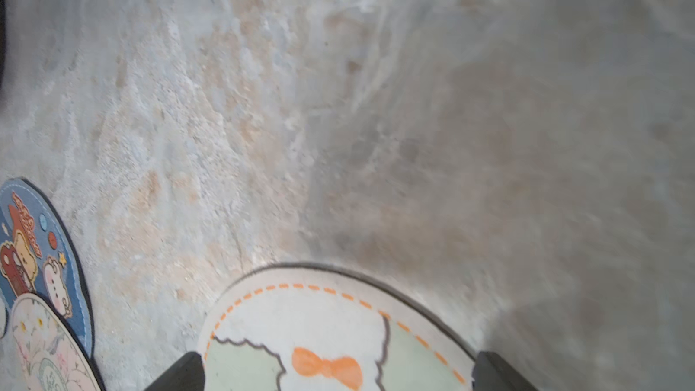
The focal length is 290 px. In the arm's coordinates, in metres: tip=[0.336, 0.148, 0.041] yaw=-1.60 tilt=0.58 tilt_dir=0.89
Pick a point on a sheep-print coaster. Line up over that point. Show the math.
Sheep-print coaster: pixel (34, 261)
Where the gripper would land: (371, 320)
Gap right in the picture ~ -0.327 m
Gap up in the picture ~ -0.031 m, ignoring height (the point only appears above the landing spot because of the viewpoint)
Picture right, in the arm's axes = (cos(yaw), sin(yaw)) = (cos(-1.60), sin(-1.60)) = (-0.029, -1.000)
Picture up, in the arm's axes = (-sin(yaw), cos(yaw)) = (1.000, -0.029)
Move = gap right * picture right + gap up * picture up = -0.327 * (-0.029, -1.000) + (-0.031) * (1.000, -0.029) = (-0.022, 0.328) m
Goal = tip + move = (0.336, 0.148) + (-0.022, 0.328) = (0.314, 0.476) m
Distance to move = sqrt((-0.022)**2 + 0.328**2) = 0.329 m
Already lined up (within 0.02 m)? 0.329 >= 0.02, so no
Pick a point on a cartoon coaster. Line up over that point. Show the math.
Cartoon coaster: pixel (328, 363)
Where the gripper would land: (371, 320)
Gap right in the picture ~ -0.020 m
Gap up in the picture ~ -0.026 m
Picture right, in the arm's axes = (cos(yaw), sin(yaw)) = (cos(-1.60), sin(-1.60)) = (-0.029, -1.000)
Picture up, in the arm's axes = (-sin(yaw), cos(yaw)) = (1.000, -0.029)
Move = gap right * picture right + gap up * picture up = -0.020 * (-0.029, -1.000) + (-0.026) * (1.000, -0.029) = (-0.025, 0.021) m
Goal = tip + move = (0.336, 0.148) + (-0.025, 0.021) = (0.311, 0.169) m
Distance to move = sqrt((-0.025)**2 + 0.021**2) = 0.033 m
Already lined up (within 0.02 m)? 0.033 >= 0.02, so no
